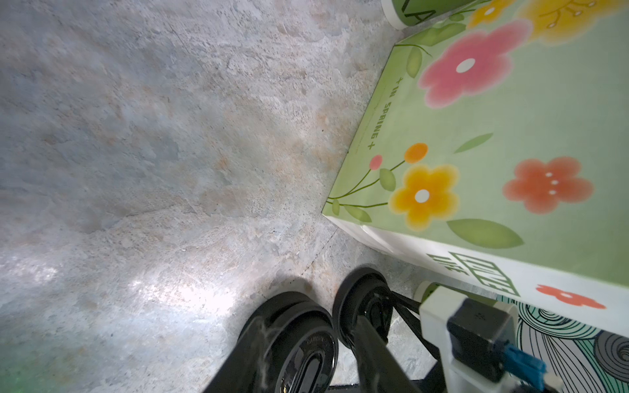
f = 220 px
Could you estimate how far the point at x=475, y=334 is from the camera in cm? 13.4 centimeters
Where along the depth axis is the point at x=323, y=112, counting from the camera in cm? 21.0 centimeters
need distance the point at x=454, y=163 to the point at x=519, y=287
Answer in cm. 7.8 centimeters
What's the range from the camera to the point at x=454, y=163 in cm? 13.8 centimeters
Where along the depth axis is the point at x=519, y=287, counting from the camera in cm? 13.0 centimeters
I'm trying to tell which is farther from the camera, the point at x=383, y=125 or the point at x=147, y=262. The point at x=383, y=125
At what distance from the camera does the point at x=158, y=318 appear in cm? 15.2 centimeters
